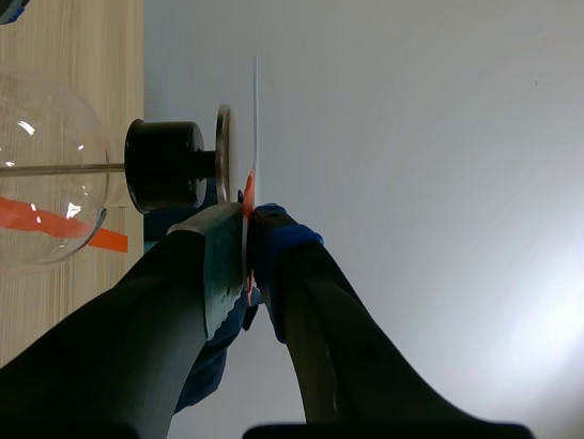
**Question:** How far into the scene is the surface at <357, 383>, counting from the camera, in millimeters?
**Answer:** 61

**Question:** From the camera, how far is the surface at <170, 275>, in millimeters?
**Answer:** 86

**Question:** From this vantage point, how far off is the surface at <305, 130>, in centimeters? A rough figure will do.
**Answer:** 104

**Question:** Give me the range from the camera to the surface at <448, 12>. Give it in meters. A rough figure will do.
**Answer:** 0.91

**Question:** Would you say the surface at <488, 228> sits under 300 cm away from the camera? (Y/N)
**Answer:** Y

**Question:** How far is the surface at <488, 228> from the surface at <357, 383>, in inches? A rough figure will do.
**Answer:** 51

